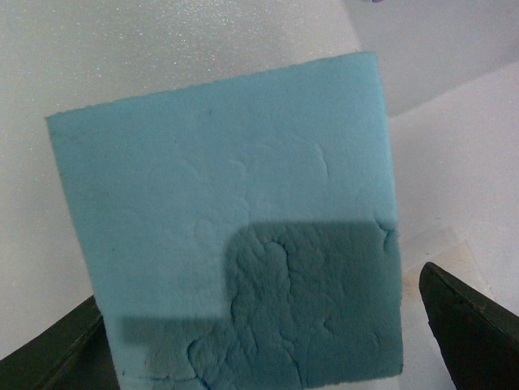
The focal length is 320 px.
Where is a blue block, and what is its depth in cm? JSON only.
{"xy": [233, 205], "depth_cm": 6.2}
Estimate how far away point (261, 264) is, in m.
0.064
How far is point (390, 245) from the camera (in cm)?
6.4
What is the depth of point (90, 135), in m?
0.060
